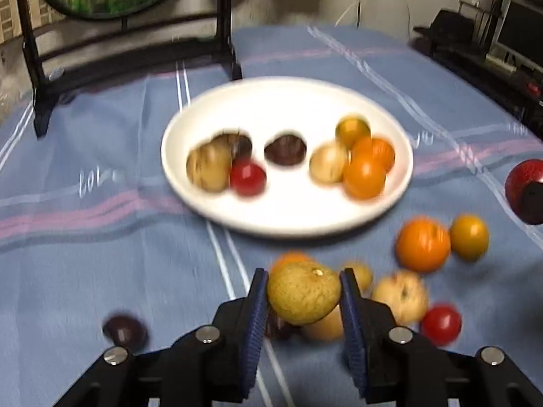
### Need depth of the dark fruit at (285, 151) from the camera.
11.6 inches

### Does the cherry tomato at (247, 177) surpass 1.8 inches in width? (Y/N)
N

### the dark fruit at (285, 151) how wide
1.6 inches

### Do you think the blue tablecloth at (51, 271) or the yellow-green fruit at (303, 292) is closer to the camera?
the yellow-green fruit

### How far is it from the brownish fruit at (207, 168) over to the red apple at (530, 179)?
9.4 inches

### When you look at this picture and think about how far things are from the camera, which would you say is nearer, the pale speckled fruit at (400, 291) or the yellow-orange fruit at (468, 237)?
the pale speckled fruit

